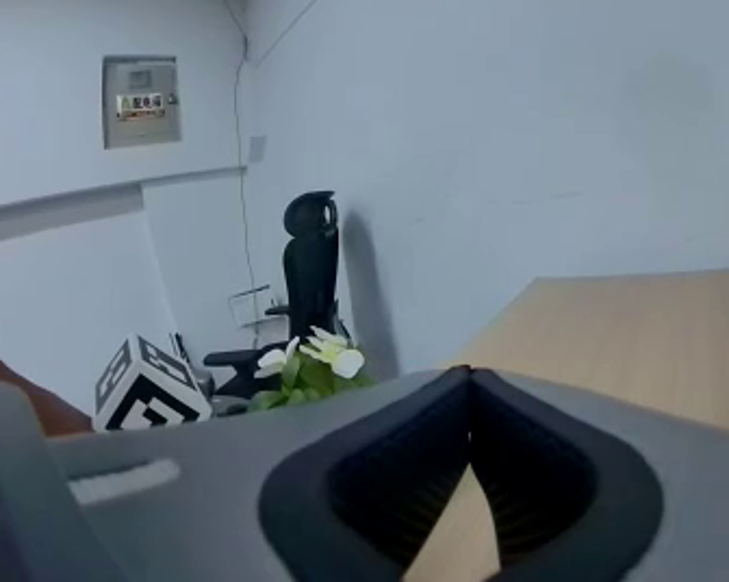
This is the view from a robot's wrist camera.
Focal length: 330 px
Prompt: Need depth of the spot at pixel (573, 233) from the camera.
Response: around 28.5 inches

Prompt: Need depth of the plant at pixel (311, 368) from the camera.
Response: around 12.2 inches

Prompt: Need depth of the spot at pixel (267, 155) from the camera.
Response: around 74.7 inches

